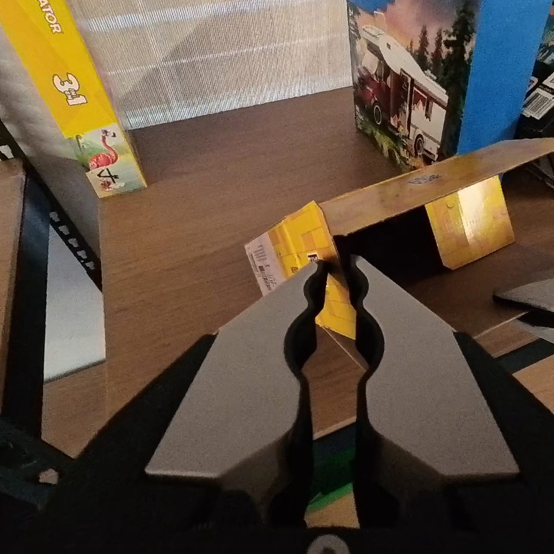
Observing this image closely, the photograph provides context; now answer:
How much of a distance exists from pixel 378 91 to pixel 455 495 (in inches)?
20.74

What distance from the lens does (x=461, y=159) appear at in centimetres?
20.0

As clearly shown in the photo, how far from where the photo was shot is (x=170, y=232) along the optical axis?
48.7 cm

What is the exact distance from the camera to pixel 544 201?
0.432m

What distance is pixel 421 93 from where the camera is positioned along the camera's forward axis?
1.294 ft

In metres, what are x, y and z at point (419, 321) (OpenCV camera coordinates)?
(0.038, 0.012, 0.094)

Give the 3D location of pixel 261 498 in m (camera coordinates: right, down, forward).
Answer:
(-0.002, 0.042, 0.071)

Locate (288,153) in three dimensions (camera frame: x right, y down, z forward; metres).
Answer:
(0.023, -0.186, 0.587)

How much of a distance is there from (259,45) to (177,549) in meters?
0.742

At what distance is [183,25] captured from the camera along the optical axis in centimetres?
61.9

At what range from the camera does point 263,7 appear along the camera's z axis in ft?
2.068

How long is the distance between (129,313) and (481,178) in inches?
13.63

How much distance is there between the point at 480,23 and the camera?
11.51 inches

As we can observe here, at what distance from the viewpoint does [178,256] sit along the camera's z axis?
1.489 feet

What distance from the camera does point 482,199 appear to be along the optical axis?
207 mm
